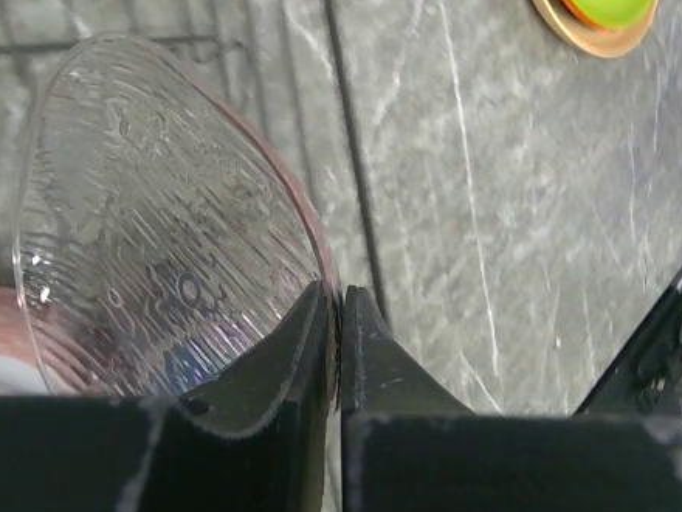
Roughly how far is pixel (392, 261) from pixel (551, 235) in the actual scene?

179 mm

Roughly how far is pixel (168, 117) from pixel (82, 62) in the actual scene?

31 mm

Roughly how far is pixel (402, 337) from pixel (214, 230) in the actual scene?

308 mm

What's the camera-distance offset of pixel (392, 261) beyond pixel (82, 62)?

276 mm

